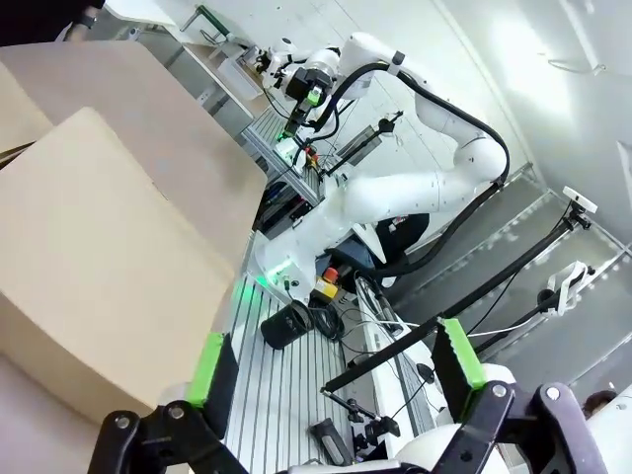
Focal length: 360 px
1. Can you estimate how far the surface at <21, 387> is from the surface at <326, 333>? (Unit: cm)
approx. 89.5 centimeters
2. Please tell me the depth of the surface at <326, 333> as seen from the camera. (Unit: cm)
approx. 104.4 centimeters
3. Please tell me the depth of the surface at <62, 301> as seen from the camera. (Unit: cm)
approx. 21.0 centimeters
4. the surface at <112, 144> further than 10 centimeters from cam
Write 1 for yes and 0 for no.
1
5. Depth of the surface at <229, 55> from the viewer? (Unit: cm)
approx. 196.0 centimeters
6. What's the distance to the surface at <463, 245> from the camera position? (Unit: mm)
approx. 3005 millimeters
